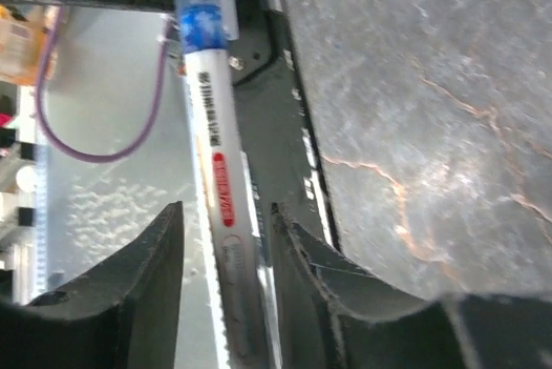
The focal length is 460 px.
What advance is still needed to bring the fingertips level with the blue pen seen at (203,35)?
About 12 mm along the axis.

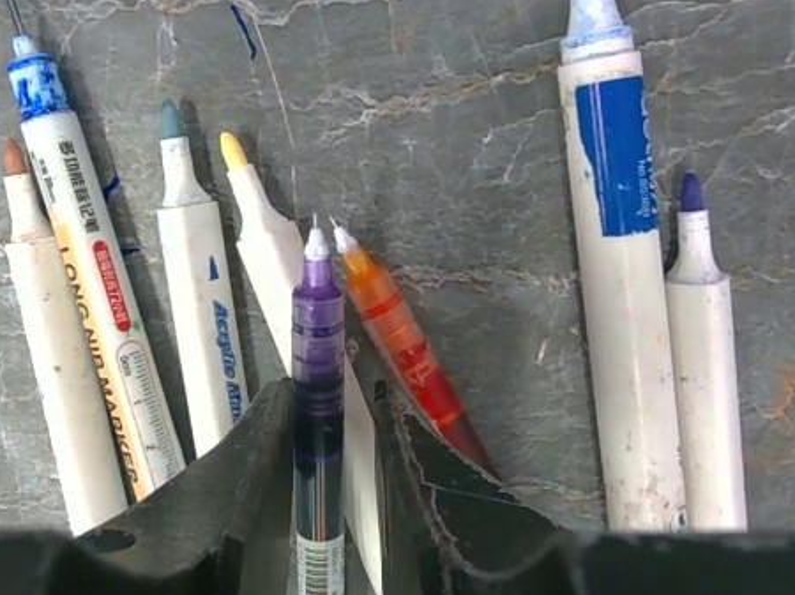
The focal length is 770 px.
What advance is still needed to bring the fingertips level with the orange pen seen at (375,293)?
About 17 mm along the axis.

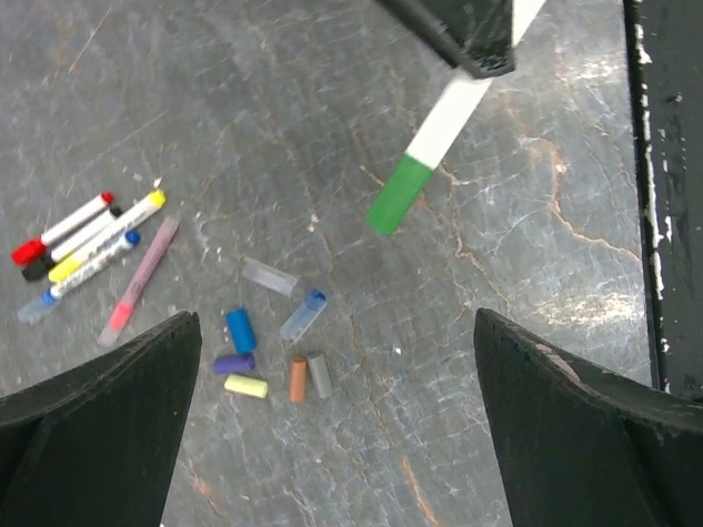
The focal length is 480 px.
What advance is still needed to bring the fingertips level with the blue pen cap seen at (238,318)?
About 111 mm along the axis.

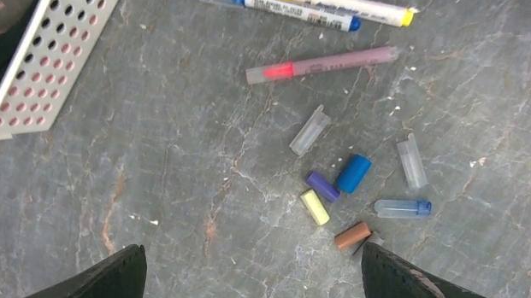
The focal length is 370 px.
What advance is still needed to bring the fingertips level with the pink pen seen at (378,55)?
About 187 mm along the axis.

